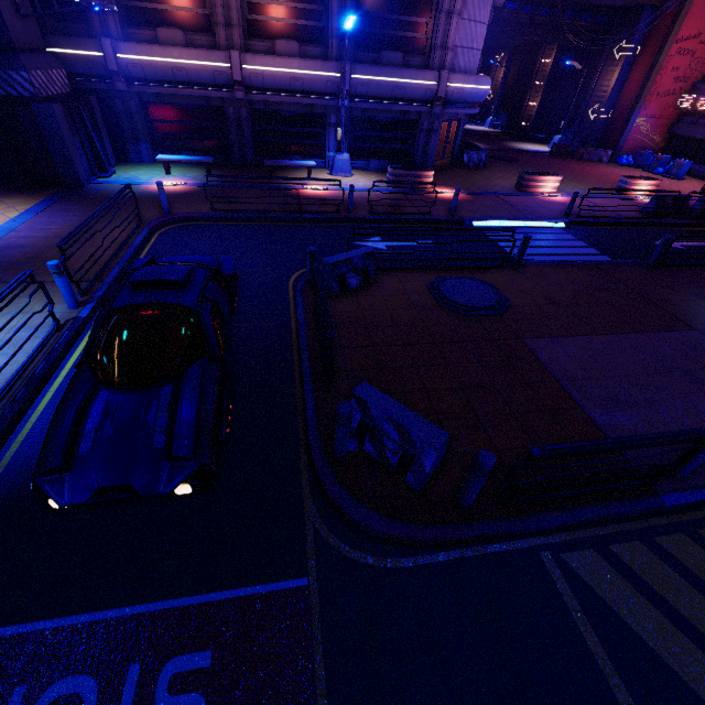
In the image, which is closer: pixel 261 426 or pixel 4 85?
pixel 261 426

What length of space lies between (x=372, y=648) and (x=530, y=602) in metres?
1.95

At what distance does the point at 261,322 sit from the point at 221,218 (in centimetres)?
695

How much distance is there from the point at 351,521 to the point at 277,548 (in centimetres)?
100

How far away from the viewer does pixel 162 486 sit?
410 cm

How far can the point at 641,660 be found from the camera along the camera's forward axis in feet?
12.6

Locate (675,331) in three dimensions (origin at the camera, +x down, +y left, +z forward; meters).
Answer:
(-0.54, -8.14, 8.88)

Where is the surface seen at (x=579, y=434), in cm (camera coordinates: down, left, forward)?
(140, -388, 601)

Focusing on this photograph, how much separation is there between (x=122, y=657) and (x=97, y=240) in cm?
1086

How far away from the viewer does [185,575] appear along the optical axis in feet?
13.6

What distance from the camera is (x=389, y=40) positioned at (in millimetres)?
16984

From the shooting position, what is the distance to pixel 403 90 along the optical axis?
682 inches

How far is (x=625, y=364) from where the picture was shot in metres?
7.65

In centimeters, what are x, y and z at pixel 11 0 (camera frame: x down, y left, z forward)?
(-1201, 1164, 1203)

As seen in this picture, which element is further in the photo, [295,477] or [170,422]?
[295,477]

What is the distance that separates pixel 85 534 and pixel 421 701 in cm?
428

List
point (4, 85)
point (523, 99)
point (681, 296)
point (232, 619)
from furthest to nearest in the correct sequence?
point (523, 99) → point (4, 85) → point (681, 296) → point (232, 619)

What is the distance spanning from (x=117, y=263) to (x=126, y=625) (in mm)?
8763

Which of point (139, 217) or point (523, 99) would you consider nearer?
point (139, 217)

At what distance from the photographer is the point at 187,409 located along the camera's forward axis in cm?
452

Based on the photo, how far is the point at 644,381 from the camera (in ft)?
23.7

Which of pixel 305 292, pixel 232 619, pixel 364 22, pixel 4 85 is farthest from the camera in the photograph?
pixel 364 22

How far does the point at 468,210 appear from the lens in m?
15.6
